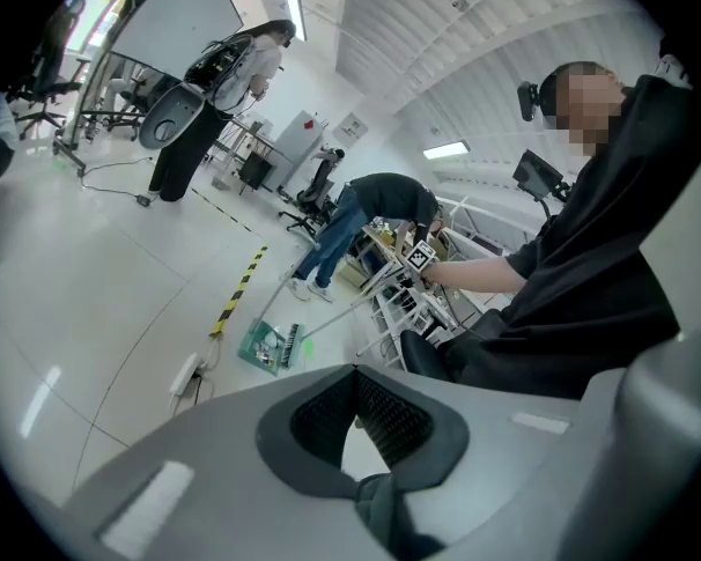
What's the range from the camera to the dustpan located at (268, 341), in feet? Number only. 2.9
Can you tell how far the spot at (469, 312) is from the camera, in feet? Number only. 8.0
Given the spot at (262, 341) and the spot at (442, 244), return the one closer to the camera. spot at (262, 341)
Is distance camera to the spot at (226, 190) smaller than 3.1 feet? no
